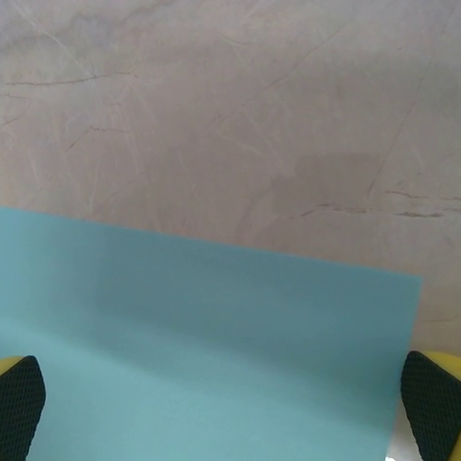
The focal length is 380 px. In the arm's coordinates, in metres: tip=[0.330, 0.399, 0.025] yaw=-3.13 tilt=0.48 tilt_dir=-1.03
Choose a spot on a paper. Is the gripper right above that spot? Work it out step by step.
Paper: at (183, 350)
Spot straight below the gripper: (231, 356)
Error right in the picture ≈ -0.014 m
Error up in the picture ≈ 0.000 m
Picture right, in the arm's axes = (cos(yaw), sin(yaw)) = (cos(-3.13), sin(-3.13)) = (-1.000, -0.012)
Picture up, in the arm's axes = (-sin(yaw), cos(yaw)) = (0.012, -1.000)
Move = error right × picture right + error up × picture up = -0.014 × (-1.000, -0.012) + 0.000 × (0.012, -1.000) = (0.014, 0.000) m
Target = tip + move = (0.330, 0.399) + (0.014, 0.000) = (0.344, 0.399) m
Length of the move = √(0.014² + 0.000²) = 0.014 m
Lined up (within 0.02 m)? 0.014 < 0.02, so yes
